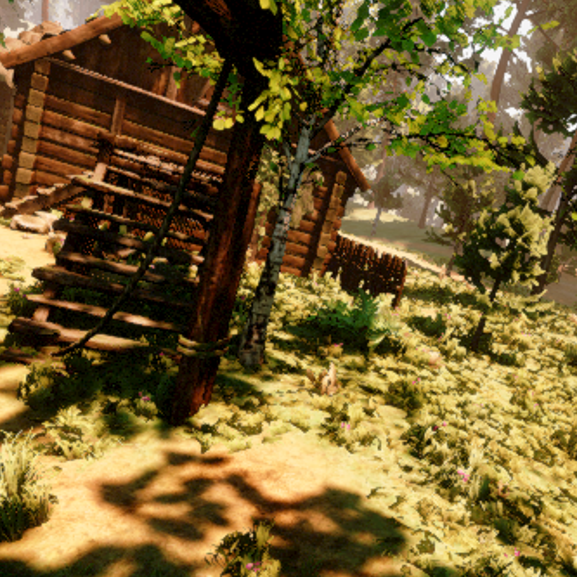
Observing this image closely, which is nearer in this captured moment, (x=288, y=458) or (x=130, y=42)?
(x=288, y=458)

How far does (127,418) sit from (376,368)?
10.8ft

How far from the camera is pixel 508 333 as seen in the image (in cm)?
1126

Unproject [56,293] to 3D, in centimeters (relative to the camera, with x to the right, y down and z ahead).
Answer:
(-240, 12, 652)

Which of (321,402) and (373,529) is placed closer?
(373,529)

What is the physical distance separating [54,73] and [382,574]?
1507 centimetres

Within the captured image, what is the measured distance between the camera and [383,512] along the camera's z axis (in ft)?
13.3

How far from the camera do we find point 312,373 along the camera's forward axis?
6.33m

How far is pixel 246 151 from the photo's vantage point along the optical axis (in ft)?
15.5

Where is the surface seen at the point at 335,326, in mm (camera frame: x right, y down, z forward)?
(731, 592, 8187)

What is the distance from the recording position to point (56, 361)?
19.3ft

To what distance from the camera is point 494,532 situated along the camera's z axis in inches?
153

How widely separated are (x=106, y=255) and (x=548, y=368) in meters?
8.21

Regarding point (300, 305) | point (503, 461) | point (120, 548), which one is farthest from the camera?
point (300, 305)

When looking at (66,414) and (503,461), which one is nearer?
(66,414)

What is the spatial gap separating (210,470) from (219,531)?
0.84 meters

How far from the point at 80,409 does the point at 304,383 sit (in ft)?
7.34

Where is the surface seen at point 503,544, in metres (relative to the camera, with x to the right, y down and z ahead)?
(1.63, 1.95, 3.80)

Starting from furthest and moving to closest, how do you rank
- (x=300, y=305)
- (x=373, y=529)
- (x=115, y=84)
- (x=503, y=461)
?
(x=115, y=84) → (x=300, y=305) → (x=503, y=461) → (x=373, y=529)

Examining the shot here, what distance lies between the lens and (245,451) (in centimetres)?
475

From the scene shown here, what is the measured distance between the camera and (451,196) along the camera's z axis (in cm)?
2707

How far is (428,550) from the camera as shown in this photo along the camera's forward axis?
360cm

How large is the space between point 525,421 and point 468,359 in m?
2.52
